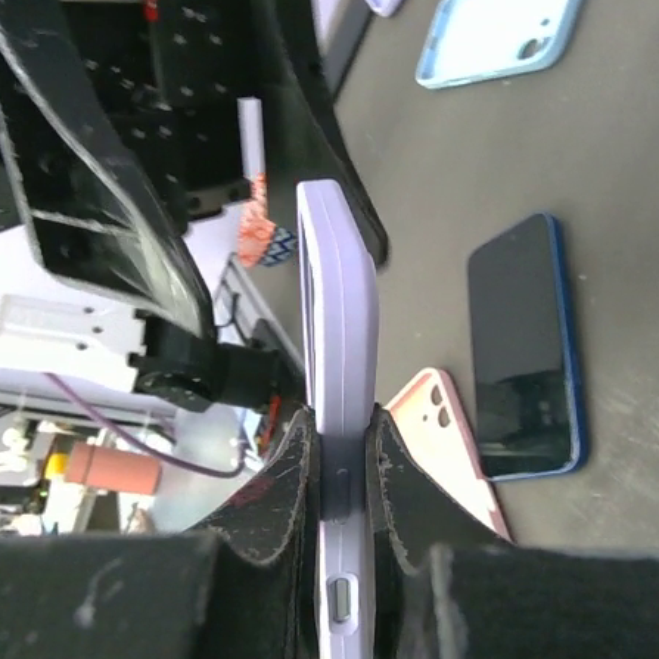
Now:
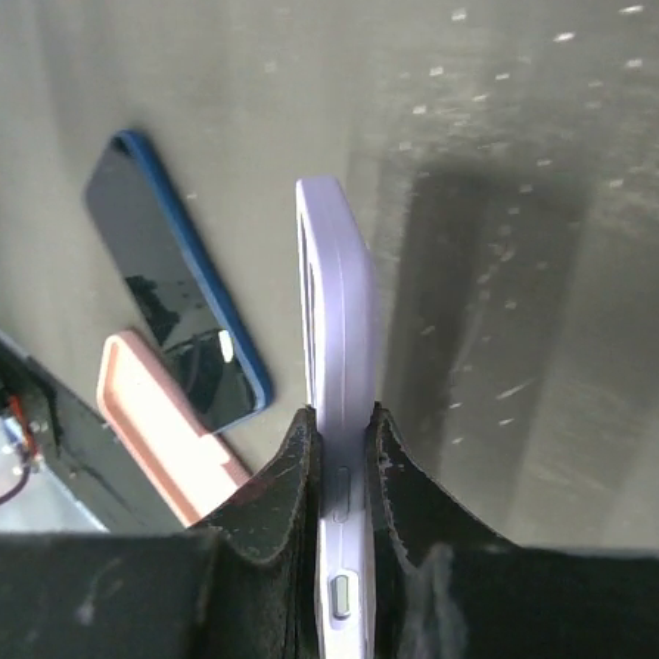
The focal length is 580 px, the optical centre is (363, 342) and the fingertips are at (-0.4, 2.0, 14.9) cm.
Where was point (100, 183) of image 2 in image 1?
[497, 248]
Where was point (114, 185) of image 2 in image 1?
[511, 251]
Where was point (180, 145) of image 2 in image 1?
[594, 235]
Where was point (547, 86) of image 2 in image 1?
out of view
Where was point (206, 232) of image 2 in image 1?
[583, 308]
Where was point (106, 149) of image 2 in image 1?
[520, 222]
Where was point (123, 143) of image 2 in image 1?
[542, 219]
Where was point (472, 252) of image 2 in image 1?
out of view
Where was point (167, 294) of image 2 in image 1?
[513, 353]
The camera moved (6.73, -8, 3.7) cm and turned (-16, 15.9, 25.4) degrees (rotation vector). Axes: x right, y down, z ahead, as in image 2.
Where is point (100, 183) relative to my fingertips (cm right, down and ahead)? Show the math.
In image 1: (497, 248)
Lens distortion: small
Without the rotation = (497, 248) rotated by (16, -15.9, -25.4) degrees = (248, 59)
Shift in x = 248 - 100 = 148 px
Pixels from centre = 248 - 363 = -115 px
Depth = (focal length * move right - pixels from centre * move ahead) / shift = (580 * 6.73 - (-115) * 3.7) / 148 = (3903.4 - (-425.5)) / 148 = 4328.9 / 148 = 29.2 cm
Right of the camera = (x - centre x) * depth / focal length = (100 - 363) * 29.2 / 580 = -13.2 cm
Down from the camera = (y - centre y) * depth / focal length = (183 - 342) * 29.2 / 580 = -8.0 cm
From the fingertips = (right, down, depth) - fingertips = (-13.2, -8.0, 29.2) - (-0.4, 2.0, 14.9) = (-12.8, -10.0, 14.3) cm
Between the fingers? no
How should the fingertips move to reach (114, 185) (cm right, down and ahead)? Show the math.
In image 1: (511, 251)
Lens distortion: small
Without the rotation = (511, 251) rotated by (16, -15.9, -25.4) degrees = (263, 56)
Shift in x = 263 - 114 = 149 px
Pixels from centre = 263 - 363 = -100 px
Depth = (focal length * move right - pixels from centre * move ahead) / shift = (580 * 6.73 - (-100) * 3.7) / 149 = (3903.4 - (-370)) / 149 = 4273.4 / 149 = 28.7 cm
Right of the camera ~ -12.5 cm
Down from the camera ~ -7.9 cm
From the fingertips = (right, down, depth) - fingertips = (-12.5, -7.9, 28.7) - (-0.4, 2.0, 14.9) = (-12.1, -9.9, 13.8) cm
Between the fingers? no
